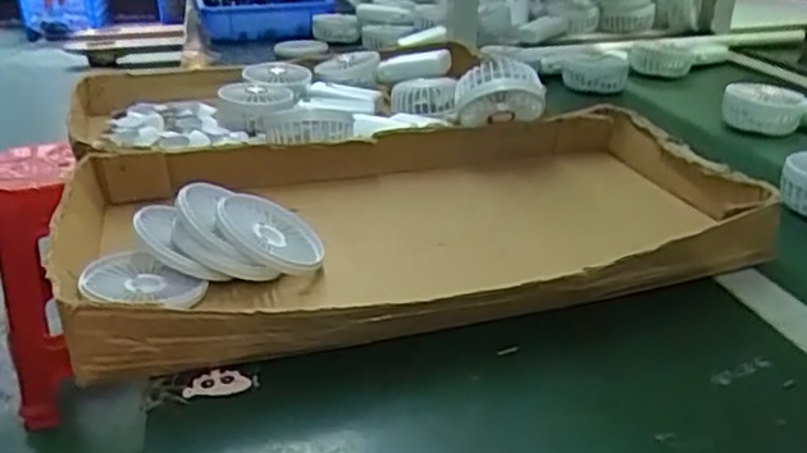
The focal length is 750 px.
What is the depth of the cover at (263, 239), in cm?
57.1
